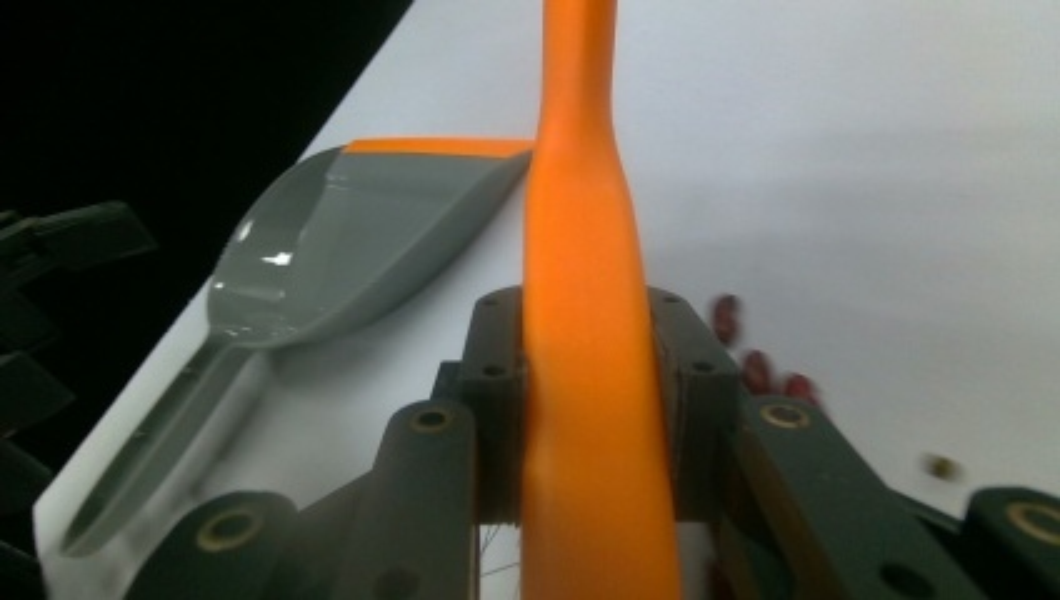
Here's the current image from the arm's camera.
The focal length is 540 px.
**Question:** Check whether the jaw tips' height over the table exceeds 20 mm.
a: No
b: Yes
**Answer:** b

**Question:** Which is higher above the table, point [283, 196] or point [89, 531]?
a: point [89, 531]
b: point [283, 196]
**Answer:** a

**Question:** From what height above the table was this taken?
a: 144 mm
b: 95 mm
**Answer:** a

